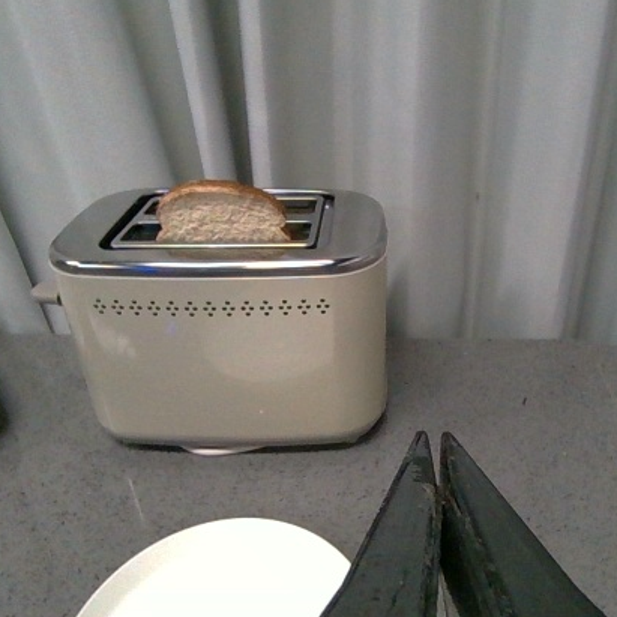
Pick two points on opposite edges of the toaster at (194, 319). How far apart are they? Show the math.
True size ≈ 23.4 cm
Opposite edges: (70, 321), (385, 318)
Size in pixels = √((385 - 70)² + (321 - 318)²) = 315 px
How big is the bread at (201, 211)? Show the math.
True size ≈ 9.1 cm
Opposite edges: (156, 211), (284, 211)
Size in pixels = 284 - 156 = 128 px
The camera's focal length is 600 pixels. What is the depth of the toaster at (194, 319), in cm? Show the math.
Depth = focal length · true size / size in pixels = 600 · 23.4 / 315 = 44.6 cm
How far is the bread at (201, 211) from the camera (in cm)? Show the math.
Depth = focal length · true size / size in pixels = 600 · 9.1 / 128 = 42.7 cm
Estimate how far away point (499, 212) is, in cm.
62.2
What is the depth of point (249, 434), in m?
0.483
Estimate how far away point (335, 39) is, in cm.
55.5
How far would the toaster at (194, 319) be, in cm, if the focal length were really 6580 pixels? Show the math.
Depth = focal length · true size / size in pixels = 6580 · 23.4 / 315 = 488.8 cm
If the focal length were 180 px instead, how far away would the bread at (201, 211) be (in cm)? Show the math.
Depth = focal length · true size / size in pixels = 180 · 9.1 / 128 = 12.8 cm
